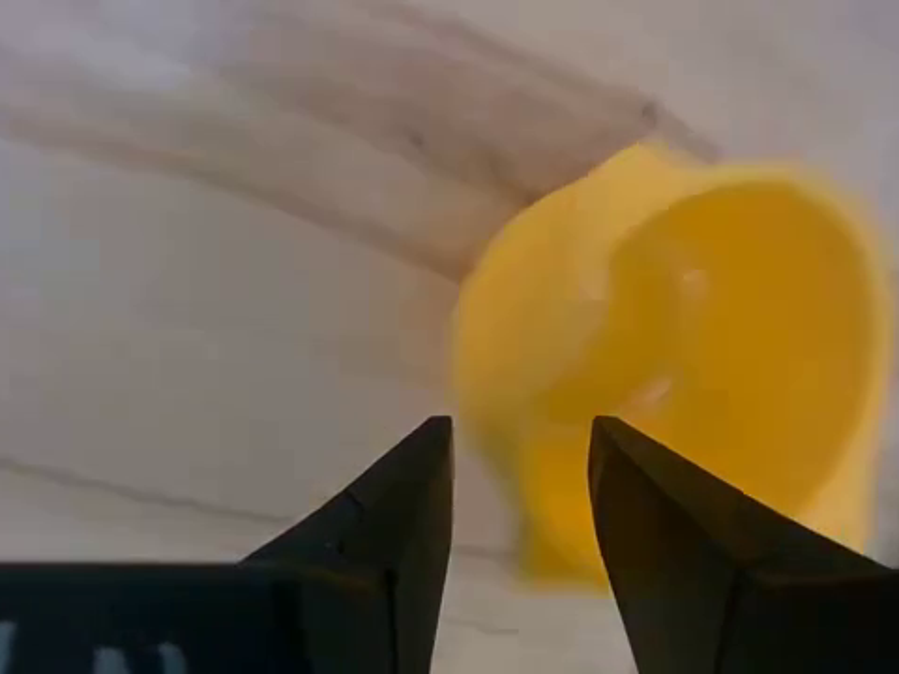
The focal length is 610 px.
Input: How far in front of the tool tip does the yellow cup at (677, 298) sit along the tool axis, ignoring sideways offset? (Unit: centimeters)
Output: 3.4 centimeters.
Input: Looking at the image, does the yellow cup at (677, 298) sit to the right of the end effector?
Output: Yep.
